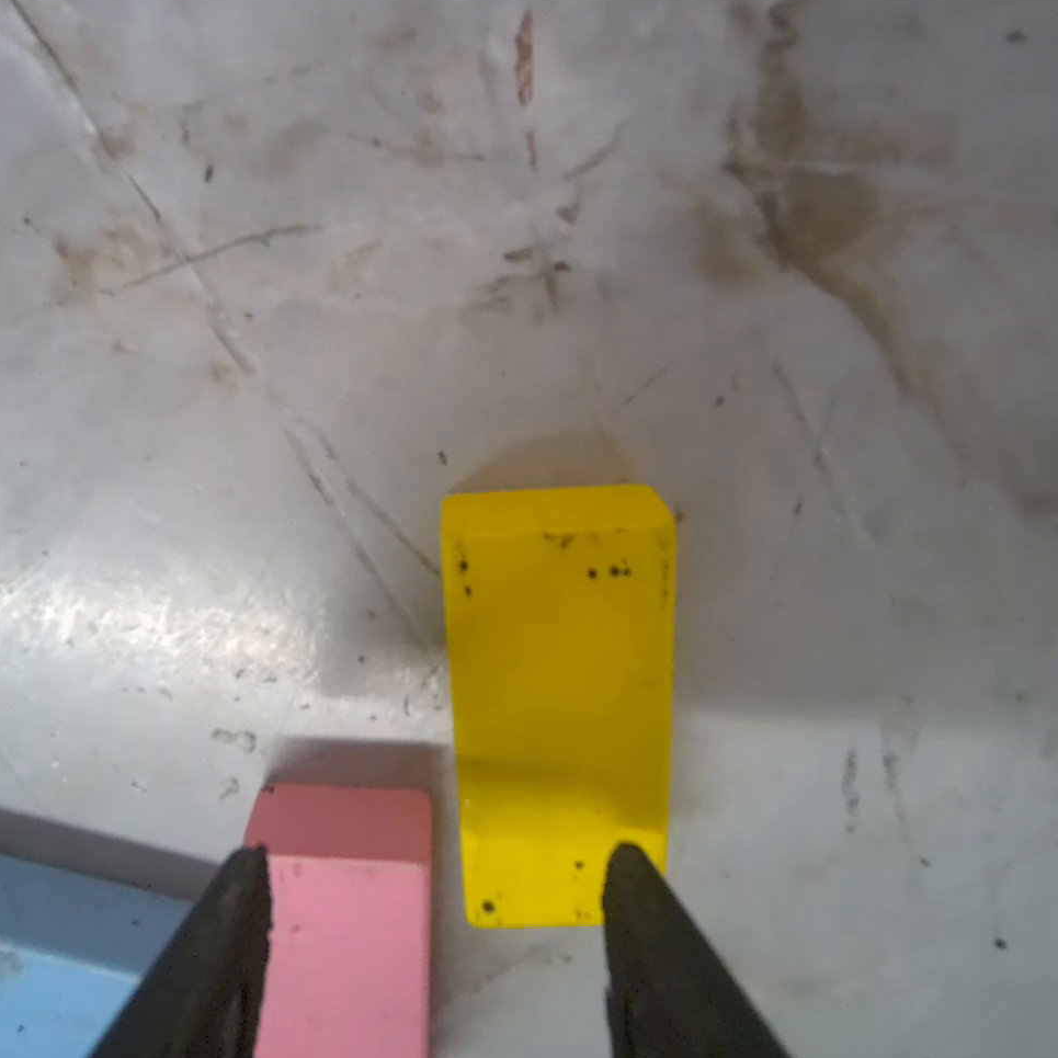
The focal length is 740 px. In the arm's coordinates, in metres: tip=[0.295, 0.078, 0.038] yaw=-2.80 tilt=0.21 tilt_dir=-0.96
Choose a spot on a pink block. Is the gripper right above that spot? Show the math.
Pink block: at (340, 1030)
Where the gripper would land: (447, 829)
Error right in the picture ≈ -0.016 m
Error up in the picture ≈ -0.036 m
Picture right, in the arm's axes = (cos(yaw), sin(yaw)) = (cos(-2.80), sin(-2.80)) = (-0.942, -0.335)
Picture up, in the arm's axes = (-sin(yaw), cos(yaw)) = (0.335, -0.942)
Move = error right · picture right + error up · picture up = -0.016 · (-0.942, -0.335) + (-0.036) · (0.335, -0.942) = (0.003, 0.039) m
Goal = tip + move = (0.295, 0.078) + (0.003, 0.039) = (0.298, 0.117) m
Distance to move = √(0.003² + 0.039²) = 0.039 m
Lined up (within 0.02 m)? 0.039 ≥ 0.02, so no
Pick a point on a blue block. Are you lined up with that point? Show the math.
Blue block: at (4, 952)
Where the gripper would land: (447, 829)
Error right in the picture ≈ -0.069 m
Error up in the picture ≈ -0.025 m
Picture right, in the arm's axes = (cos(yaw), sin(yaw)) = (cos(-2.80), sin(-2.80)) = (-0.942, -0.335)
Picture up, in the arm's axes = (-sin(yaw), cos(yaw)) = (0.335, -0.942)
Move = error right · picture right + error up · picture up = -0.069 · (-0.942, -0.335) + (-0.025) · (0.335, -0.942) = (0.057, 0.047) m
Goal = tip + move = (0.295, 0.078) + (0.057, 0.047) = (0.352, 0.125) m
Distance to move = √(0.057² + 0.047²) = 0.074 m
Lined up (within 0.02 m)? 0.074 ≥ 0.02, so no
